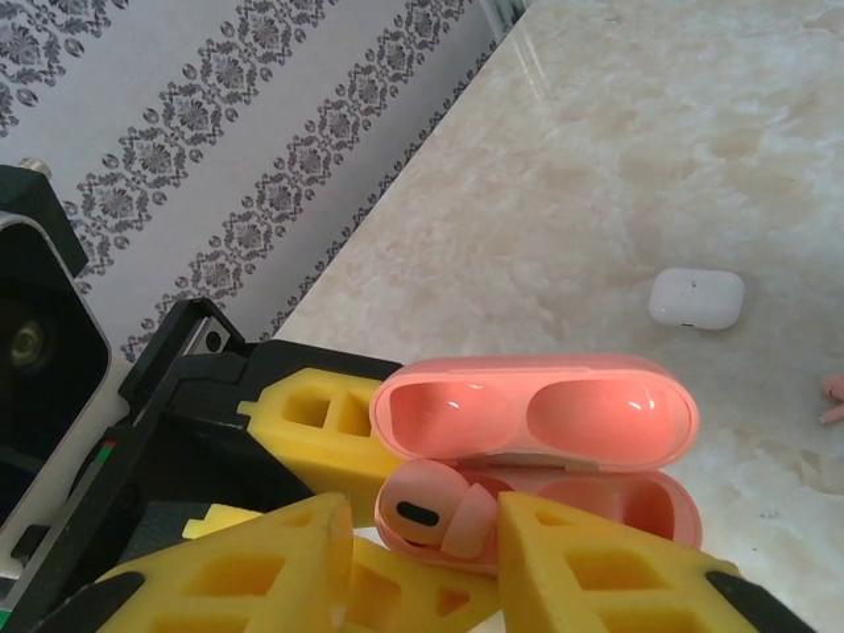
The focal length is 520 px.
Input: Which side of the lid at 604,412, right or left as the camera sees it, would you poke so that it slides closer to the tiny salmon-red plastic earbud at 429,504?
Output: Right
Input: Which direction, left or right, must x grow across the image so that the lid at 604,412 gets a smaller x than the tiny salmon-red plastic earbud at 429,504?
Output: Left
Input: If the tiny salmon-red plastic earbud at 429,504 were used as a stand-in for the size of the white charging case at 690,297, would that underestimate or overestimate the size of the white charging case at 690,297?
Output: Underestimate
Input: If you could just squeeze the white charging case at 690,297 through an opening, would the tiny salmon-red plastic earbud at 429,504 make it through that same opening?
Output: Yes
